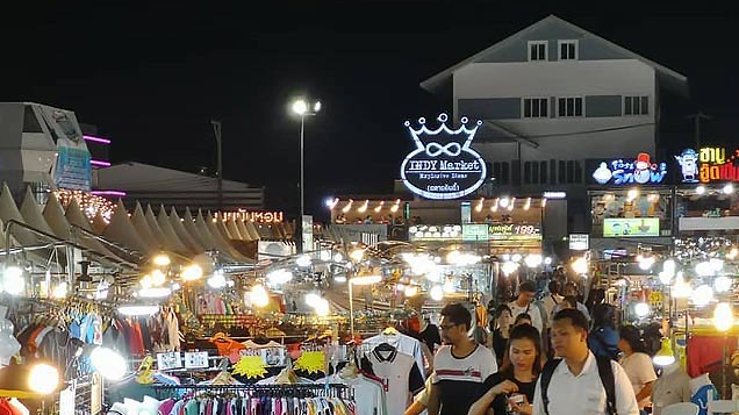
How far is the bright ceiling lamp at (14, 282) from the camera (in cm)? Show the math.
Edges: (13, 265), (13, 296)
Physical size ≈ 24.4 cm
Apparent size = 296 − 265 = 31 px
Focal length ≈ 1320 px
Depth = focal length × physical size / apparent size = 1320 × 24.4 / 31 = 1039.0 cm
